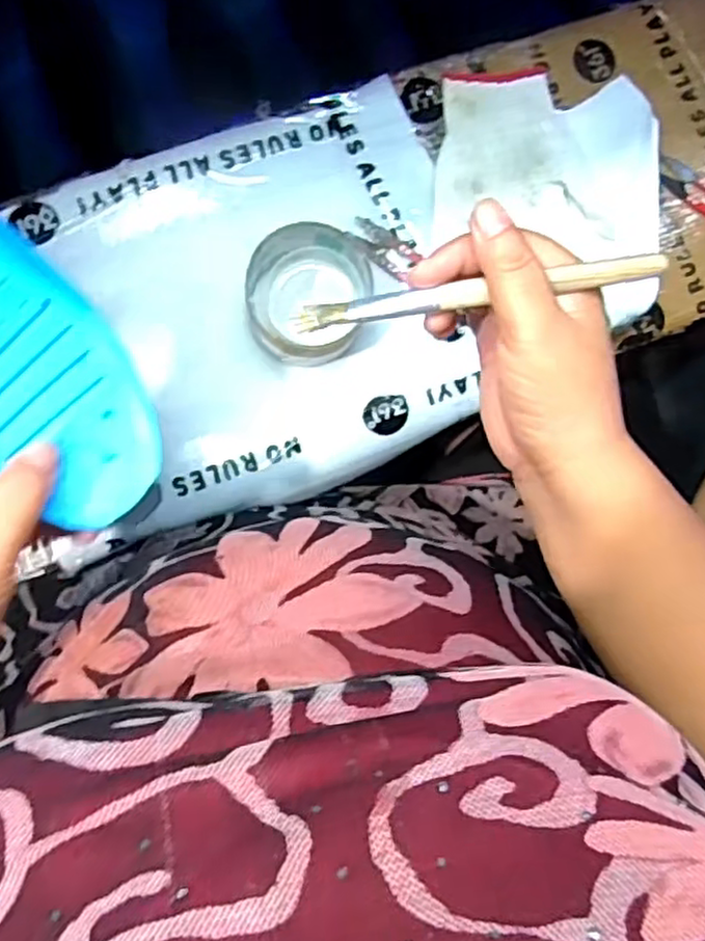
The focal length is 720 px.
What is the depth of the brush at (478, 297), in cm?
30.2
